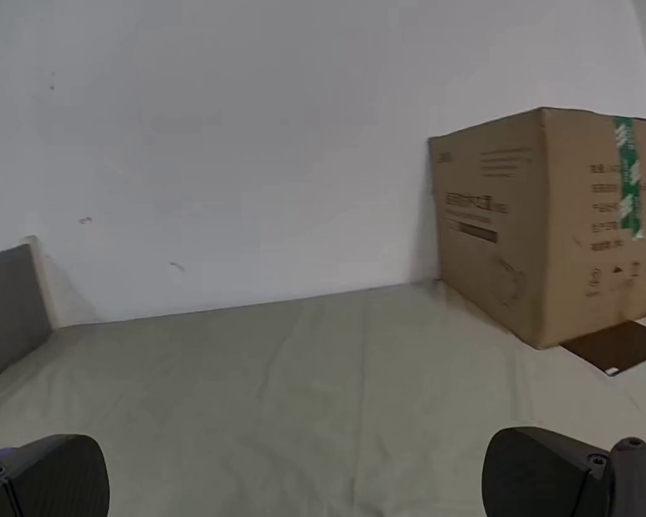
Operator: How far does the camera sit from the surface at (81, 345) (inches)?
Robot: I'd say 36.2 in.
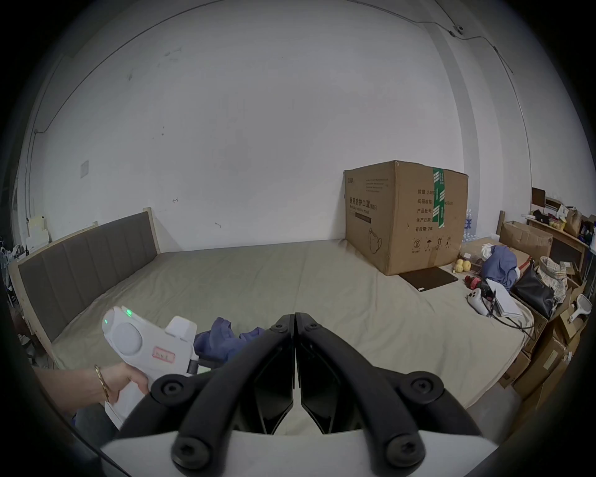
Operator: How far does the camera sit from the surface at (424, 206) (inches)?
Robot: I'd say 24.9 in.
